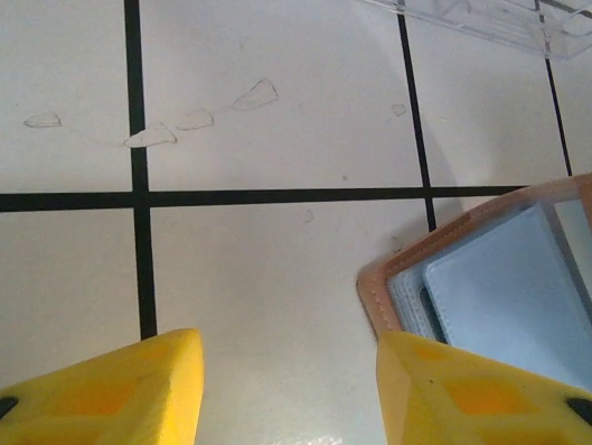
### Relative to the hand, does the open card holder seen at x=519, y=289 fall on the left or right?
right

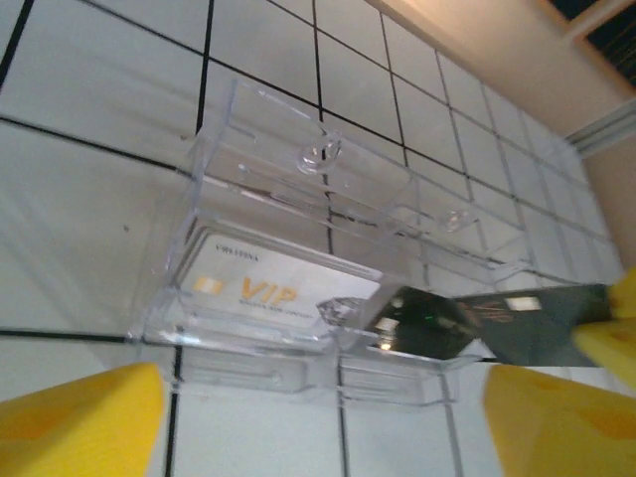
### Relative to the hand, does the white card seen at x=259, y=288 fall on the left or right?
left

